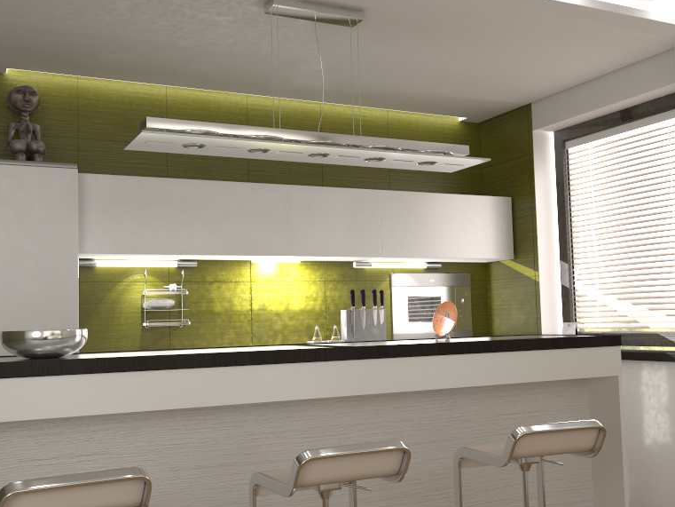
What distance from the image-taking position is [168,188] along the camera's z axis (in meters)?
4.40

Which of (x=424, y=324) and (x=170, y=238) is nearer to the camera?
(x=170, y=238)

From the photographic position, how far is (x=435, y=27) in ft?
12.8

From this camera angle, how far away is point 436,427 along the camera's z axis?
3.56m

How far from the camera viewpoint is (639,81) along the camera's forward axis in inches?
180

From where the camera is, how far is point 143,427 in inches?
117

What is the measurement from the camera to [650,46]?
14.1 feet

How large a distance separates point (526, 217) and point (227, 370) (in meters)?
3.07

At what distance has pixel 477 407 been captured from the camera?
145 inches

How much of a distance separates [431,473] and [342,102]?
8.58 ft

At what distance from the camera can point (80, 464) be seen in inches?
112

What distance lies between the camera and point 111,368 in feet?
8.93

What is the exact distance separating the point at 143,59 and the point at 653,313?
3.26m

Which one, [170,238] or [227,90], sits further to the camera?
[227,90]

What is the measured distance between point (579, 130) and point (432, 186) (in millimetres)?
1057

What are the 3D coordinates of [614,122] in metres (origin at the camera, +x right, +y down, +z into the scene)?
(1.71, -0.81, 4.92)

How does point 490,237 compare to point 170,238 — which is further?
point 490,237

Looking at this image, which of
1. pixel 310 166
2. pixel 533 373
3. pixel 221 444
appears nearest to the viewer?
pixel 221 444

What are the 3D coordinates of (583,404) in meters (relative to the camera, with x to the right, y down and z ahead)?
(1.23, 0.76, 3.97)

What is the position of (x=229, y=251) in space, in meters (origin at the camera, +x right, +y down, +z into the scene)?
(-0.62, -0.01, 4.53)

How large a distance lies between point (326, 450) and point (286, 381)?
68 cm

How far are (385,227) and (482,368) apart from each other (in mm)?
1737

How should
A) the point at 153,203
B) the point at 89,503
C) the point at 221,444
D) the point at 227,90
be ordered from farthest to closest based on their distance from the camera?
the point at 227,90 → the point at 153,203 → the point at 221,444 → the point at 89,503
